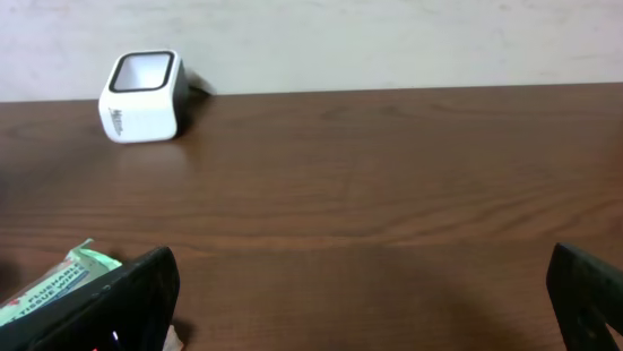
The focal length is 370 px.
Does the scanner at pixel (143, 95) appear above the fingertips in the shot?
yes
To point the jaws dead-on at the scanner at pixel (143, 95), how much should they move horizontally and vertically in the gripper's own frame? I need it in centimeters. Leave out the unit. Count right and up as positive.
(-26.4, -5.7)
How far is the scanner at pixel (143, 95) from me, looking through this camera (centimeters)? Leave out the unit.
44.2
